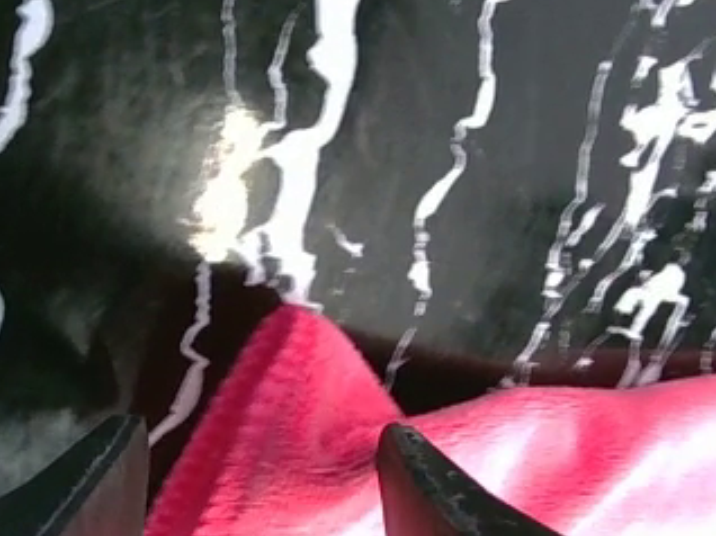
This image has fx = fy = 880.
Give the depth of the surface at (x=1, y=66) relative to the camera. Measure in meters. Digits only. 0.121
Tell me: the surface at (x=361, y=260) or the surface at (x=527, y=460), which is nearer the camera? surface at (x=361, y=260)
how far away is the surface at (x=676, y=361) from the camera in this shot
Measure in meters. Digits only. 0.265
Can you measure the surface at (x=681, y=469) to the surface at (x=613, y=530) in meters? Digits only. 0.033
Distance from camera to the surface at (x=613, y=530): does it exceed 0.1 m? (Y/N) Y.
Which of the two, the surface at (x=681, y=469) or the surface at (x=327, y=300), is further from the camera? surface at (x=681, y=469)
